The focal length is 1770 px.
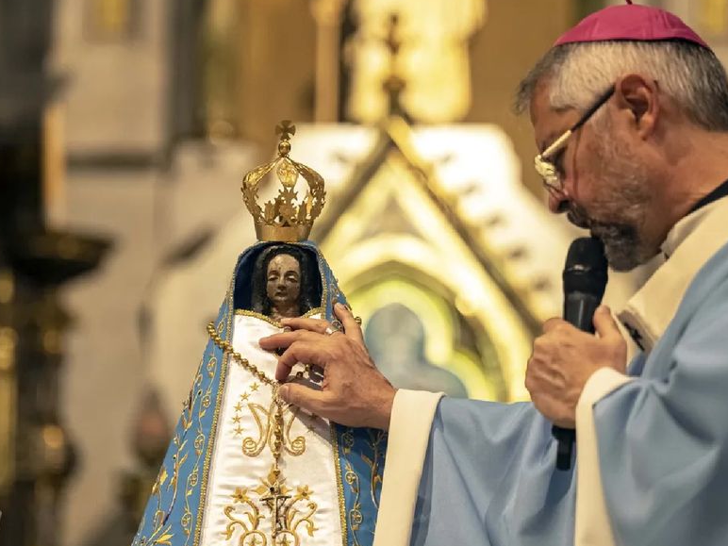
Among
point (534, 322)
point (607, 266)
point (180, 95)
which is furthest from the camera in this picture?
point (180, 95)

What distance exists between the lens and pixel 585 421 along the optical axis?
2.70 meters

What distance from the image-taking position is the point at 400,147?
642 cm

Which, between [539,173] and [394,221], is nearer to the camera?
[539,173]

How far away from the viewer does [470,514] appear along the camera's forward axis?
10.1 feet

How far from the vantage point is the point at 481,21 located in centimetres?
720

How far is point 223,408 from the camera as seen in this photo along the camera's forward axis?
10.2 feet

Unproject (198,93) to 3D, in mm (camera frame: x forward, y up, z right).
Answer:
(7545, 765, -707)

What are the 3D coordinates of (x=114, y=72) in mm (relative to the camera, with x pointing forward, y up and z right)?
(7164, 814, -1011)

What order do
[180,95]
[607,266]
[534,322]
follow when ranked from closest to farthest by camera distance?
[607,266] → [534,322] → [180,95]

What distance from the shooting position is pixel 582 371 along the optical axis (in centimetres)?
278

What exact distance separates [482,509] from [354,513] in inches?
8.8

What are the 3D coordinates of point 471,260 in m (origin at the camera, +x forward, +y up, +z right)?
(6.43, 0.04, 0.39)

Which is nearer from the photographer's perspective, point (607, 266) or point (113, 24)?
point (607, 266)

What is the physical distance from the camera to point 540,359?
2.82 meters

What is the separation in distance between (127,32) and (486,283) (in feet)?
6.35

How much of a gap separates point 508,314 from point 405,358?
15.9 inches

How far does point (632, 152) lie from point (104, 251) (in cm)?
348

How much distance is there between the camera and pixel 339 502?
307 centimetres

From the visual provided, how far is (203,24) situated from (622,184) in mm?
4950

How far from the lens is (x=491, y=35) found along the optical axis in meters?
7.70

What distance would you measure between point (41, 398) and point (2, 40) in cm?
207

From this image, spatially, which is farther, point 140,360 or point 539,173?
point 140,360
